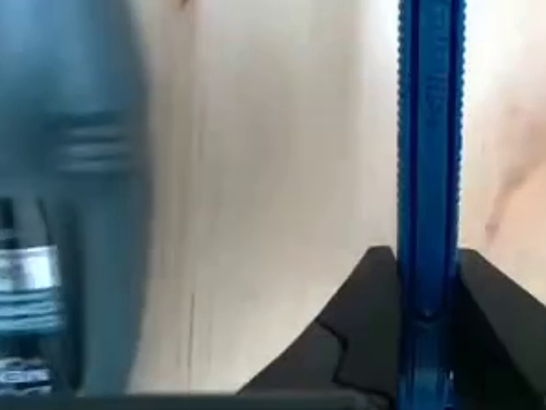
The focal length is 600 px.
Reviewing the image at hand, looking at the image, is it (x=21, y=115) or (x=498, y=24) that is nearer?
(x=21, y=115)

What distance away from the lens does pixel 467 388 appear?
0.266 ft

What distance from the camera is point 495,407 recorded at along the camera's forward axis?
6.9 centimetres

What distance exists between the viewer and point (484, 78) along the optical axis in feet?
0.448

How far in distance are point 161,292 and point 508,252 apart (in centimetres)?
8.5

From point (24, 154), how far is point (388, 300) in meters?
0.064

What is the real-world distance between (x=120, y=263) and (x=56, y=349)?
0.018m

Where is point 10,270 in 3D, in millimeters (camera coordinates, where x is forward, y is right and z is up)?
(109, -43, -11)

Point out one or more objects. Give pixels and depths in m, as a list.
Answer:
- slim dark-blue plastic razor (434, 56): 0.077 m

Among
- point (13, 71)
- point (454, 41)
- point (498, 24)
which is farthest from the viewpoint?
point (498, 24)

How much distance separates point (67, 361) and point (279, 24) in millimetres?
81

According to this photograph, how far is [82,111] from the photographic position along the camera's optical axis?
105mm

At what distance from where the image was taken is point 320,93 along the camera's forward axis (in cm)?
13.9

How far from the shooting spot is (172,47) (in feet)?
0.454

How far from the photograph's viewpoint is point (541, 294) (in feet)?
0.480

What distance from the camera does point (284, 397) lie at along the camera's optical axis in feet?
0.125

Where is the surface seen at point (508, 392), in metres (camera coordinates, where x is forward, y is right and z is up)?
(0.065, 0.026, -0.021)

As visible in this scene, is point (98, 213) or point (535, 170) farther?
point (535, 170)
